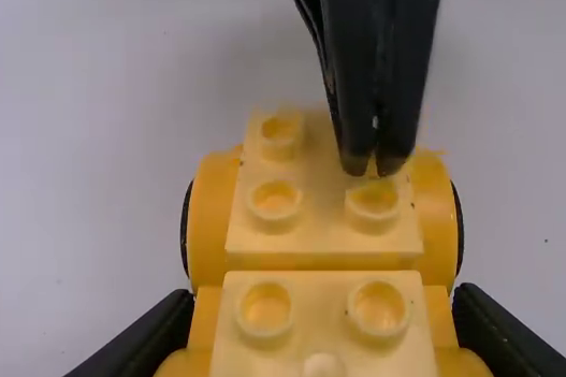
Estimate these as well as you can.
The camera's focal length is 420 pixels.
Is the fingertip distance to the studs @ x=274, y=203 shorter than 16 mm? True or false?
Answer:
false
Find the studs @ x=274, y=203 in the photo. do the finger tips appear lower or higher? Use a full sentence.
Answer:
In the photo, the finger tips appear lower than the studs @ x=274, y=203.
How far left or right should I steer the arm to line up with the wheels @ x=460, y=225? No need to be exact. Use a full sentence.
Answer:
The lateral shift required before the jaws line up with the wheels @ x=460, y=225 is 3 cm right.
